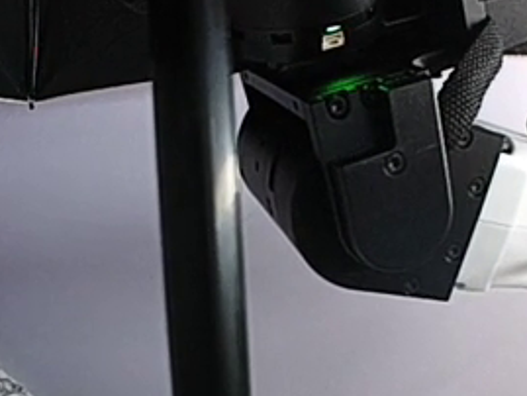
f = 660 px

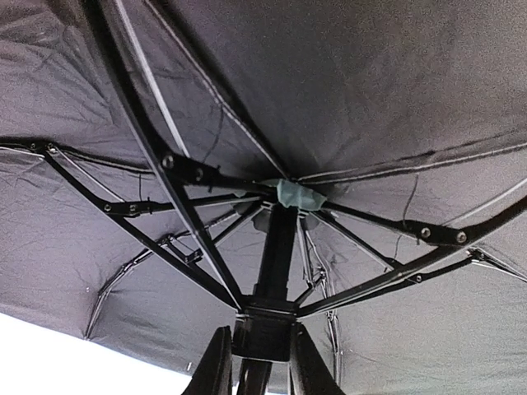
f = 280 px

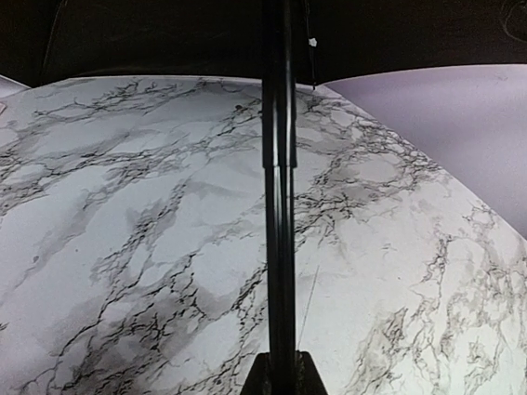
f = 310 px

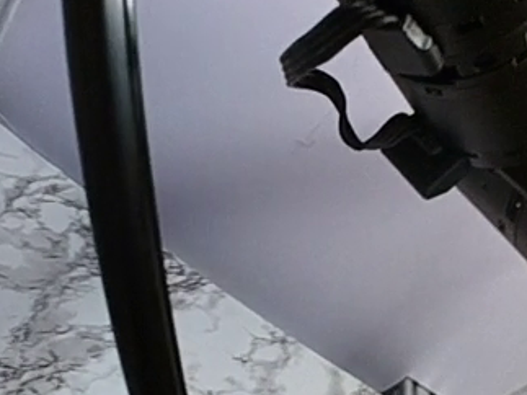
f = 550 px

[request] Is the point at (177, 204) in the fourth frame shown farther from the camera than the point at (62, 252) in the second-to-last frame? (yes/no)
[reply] Yes.
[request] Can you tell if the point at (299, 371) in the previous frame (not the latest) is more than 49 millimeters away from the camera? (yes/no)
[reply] Yes.
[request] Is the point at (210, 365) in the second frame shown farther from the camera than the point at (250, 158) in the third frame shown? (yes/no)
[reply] No.
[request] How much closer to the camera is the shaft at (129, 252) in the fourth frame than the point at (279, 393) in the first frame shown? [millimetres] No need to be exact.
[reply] 531 millimeters.
